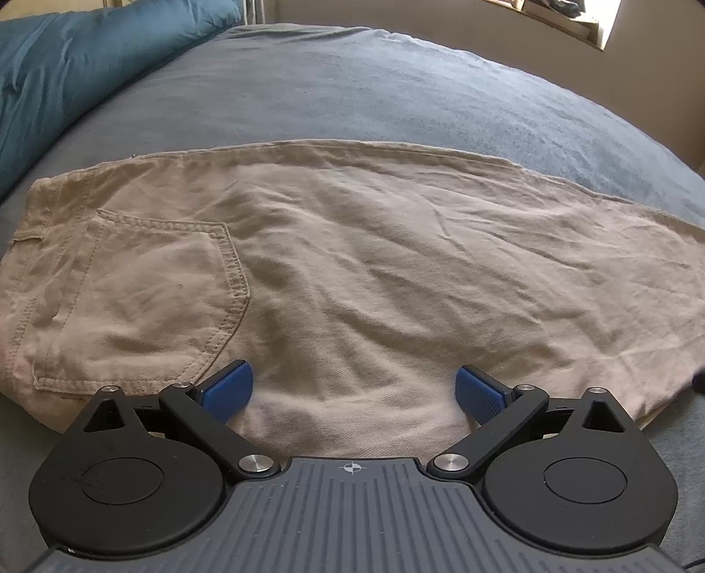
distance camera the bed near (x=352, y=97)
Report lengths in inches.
12.6 inches.
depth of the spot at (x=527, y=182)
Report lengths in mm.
236 millimetres.
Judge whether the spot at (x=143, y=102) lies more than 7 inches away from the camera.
Yes.
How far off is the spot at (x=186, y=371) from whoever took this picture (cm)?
12.9 centimetres.
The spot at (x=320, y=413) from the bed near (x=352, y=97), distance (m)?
0.326 metres.
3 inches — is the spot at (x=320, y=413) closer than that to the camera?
No.
